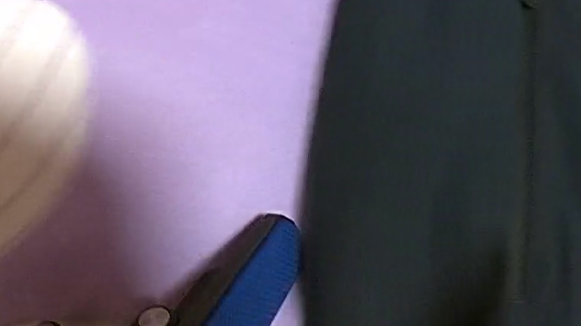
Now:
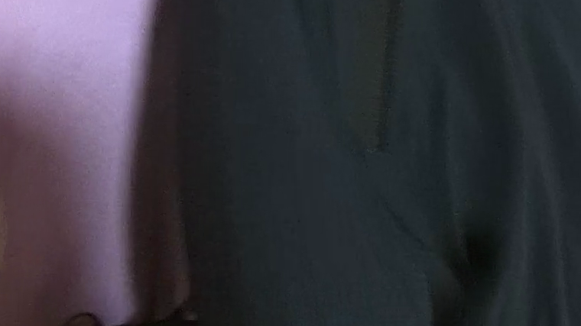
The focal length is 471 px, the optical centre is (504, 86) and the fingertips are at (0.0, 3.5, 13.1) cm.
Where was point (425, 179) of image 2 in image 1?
[557, 318]
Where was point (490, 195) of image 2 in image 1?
out of view
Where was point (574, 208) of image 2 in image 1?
out of view
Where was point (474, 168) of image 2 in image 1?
out of view
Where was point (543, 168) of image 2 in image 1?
out of view
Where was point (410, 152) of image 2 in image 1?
[546, 299]
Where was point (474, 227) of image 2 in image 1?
out of view
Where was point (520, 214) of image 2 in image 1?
out of view
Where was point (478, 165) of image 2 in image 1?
out of view
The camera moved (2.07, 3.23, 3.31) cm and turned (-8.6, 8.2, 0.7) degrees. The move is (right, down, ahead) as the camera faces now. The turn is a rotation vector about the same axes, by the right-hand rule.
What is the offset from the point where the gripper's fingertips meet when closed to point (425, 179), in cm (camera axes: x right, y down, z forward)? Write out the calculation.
Same point in image 1: (557, 318)
Lens distortion: too large to triangulate
Depth ≈ 14.0 cm
Right of the camera = (x - centre x) * depth / focal length = (425 - 504) * 14.0 / 471 = -2.3 cm
Down from the camera = (y - centre y) * depth / focal length = (179 - 86) * 14.0 / 471 = 2.8 cm
Offset = (right, down, depth) - fingertips = (-2.3, 2.8, 14.0) - (0.0, 3.5, 13.1) = (-2.3, -0.7, 0.9) cm
Between the fingers? maybe
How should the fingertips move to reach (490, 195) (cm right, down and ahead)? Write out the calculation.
Same point in image 1: out of view, so can't triangulate
Depth ≈ 16.4 cm
Right of the camera = (x - centre x) * depth / focal length = (490 - 504) * 16.4 / 471 = -0.5 cm
Down from the camera = (y - centre y) * depth / focal length = (195 - 86) * 16.4 / 471 = 3.8 cm
Offset = (right, down, depth) - fingertips = (-0.5, 3.8, 16.4) - (0.0, 3.5, 13.1) = (-0.5, 0.3, 3.3) cm
Between the fingers? no
